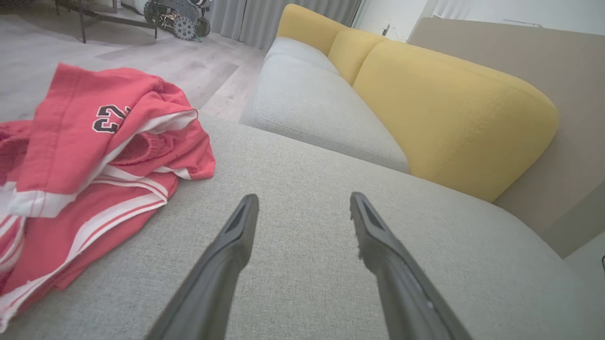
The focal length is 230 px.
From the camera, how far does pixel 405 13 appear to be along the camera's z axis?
5.879 ft

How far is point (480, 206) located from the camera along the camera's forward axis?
0.588m

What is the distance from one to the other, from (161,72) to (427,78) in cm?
154.9

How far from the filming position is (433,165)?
74.3 centimetres

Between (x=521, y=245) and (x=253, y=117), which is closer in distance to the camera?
(x=521, y=245)

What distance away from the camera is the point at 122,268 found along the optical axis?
192mm

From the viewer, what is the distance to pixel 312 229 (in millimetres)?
293

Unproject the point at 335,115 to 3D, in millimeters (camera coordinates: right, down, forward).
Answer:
(109, -216, 768)

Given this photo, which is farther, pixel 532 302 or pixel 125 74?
pixel 532 302

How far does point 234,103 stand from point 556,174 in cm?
154.3

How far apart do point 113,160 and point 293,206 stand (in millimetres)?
203

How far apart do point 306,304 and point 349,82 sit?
1.715 meters

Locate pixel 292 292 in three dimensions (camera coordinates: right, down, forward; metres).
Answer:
(-0.010, 0.111, 0.227)

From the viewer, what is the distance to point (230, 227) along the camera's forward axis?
8.4 centimetres

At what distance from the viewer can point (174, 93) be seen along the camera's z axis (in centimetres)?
29.6

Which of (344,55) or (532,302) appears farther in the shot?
(344,55)

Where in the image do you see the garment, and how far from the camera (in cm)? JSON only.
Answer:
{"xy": [85, 156], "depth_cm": 18.5}

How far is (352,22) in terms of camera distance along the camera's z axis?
125.48 inches
